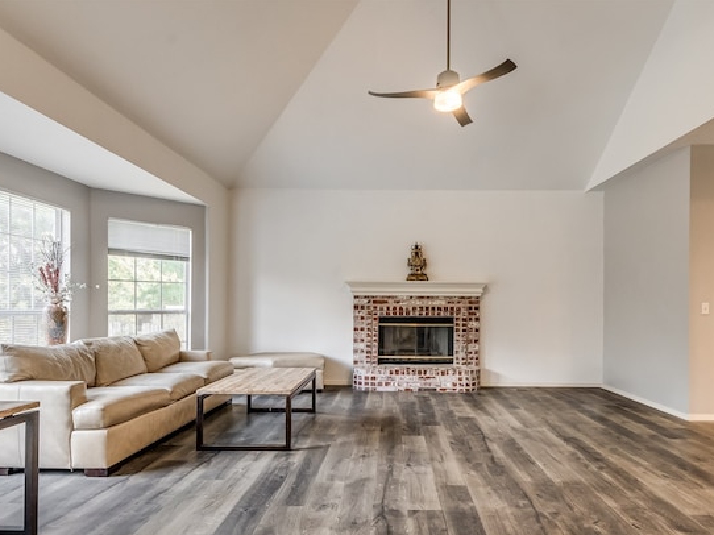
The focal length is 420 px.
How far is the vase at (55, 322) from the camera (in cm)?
397.7
